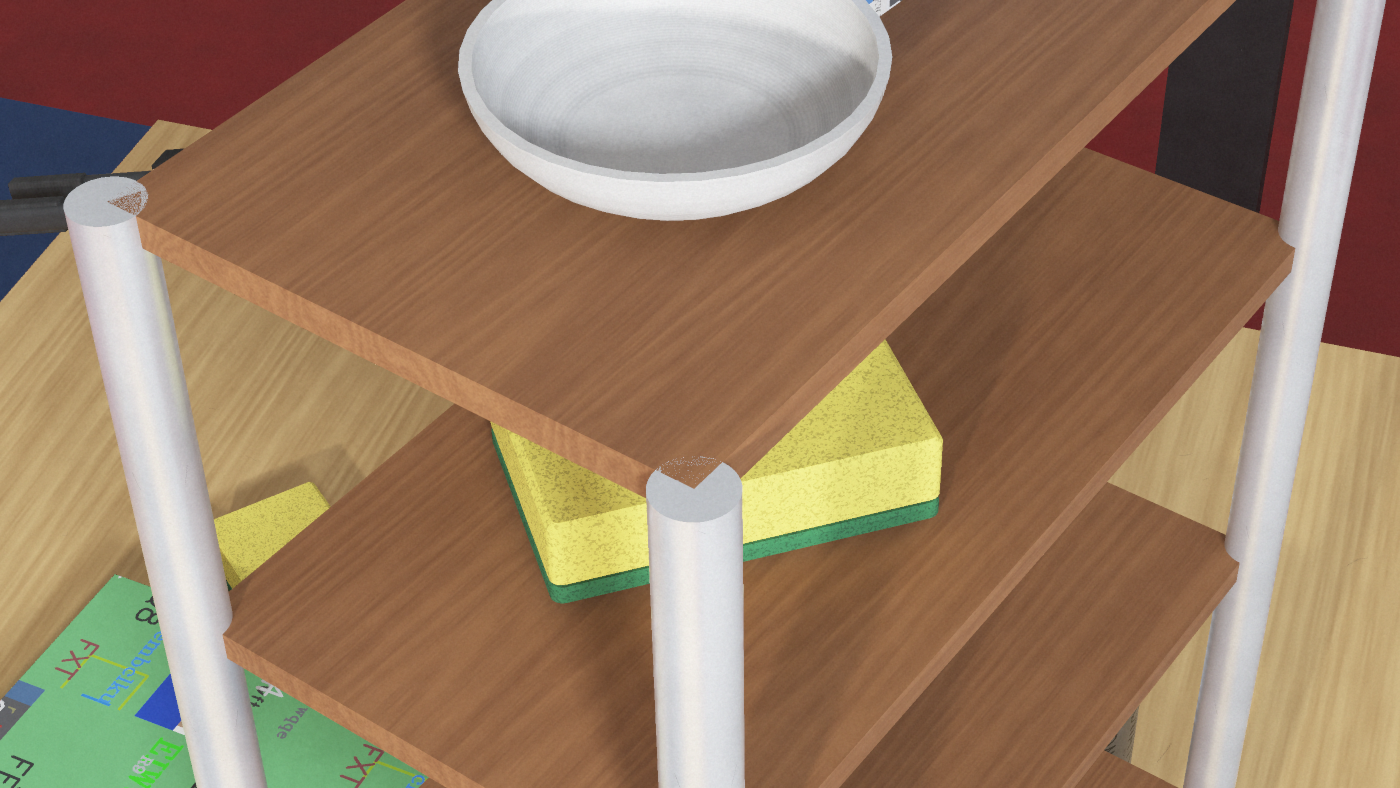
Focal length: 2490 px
Question: Please report the distance between the lens and the point at (320,498). Measure in feet.
Answer: 4.2

Question: The bowl at (674,97) closer than 1 ft to the lens? Yes or no?
Answer: No

Question: quick q: the point at (361,366) farther from cam than the point at (1259,457)? Yes or no?
Answer: Yes

